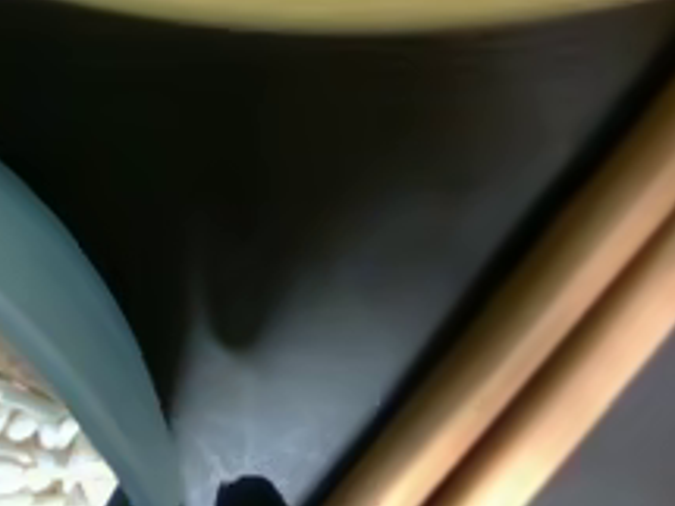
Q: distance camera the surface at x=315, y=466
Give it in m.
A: Approximately 0.117 m.
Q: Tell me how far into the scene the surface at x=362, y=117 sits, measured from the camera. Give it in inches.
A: It's about 3.9 in away.
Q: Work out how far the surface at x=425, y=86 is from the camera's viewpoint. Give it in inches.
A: Maybe 3.9 in.
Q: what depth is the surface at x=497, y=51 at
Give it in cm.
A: Roughly 9.9 cm.
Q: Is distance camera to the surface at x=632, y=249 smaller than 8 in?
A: yes
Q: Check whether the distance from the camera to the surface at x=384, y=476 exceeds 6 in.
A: no
